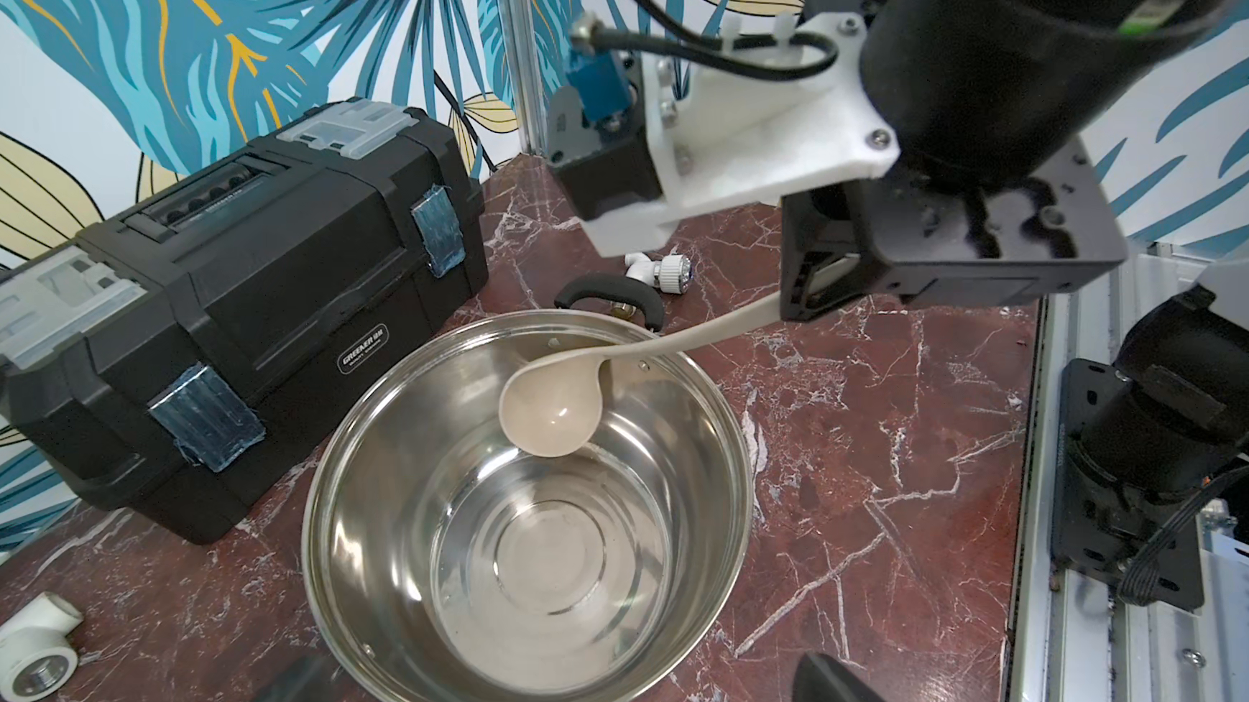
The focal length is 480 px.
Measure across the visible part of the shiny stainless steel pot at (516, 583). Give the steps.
Actual size ≈ 25.3 cm
Edges: (364, 685), (690, 360)
Apparent size = √((690 - 364)² + (685 - 360)²) = 460 px
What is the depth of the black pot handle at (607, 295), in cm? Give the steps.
Actual size ≈ 8.0 cm
Edges: (566, 285), (664, 310)
Apparent size = √((664 - 566)² + (310 - 285)²) = 101 px
Depth = focal length × actual size / apparent size = 480 × 8.0 / 101 = 38.0 cm
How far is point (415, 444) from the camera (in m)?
0.363
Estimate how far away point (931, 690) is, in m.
0.296
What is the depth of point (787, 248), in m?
0.179
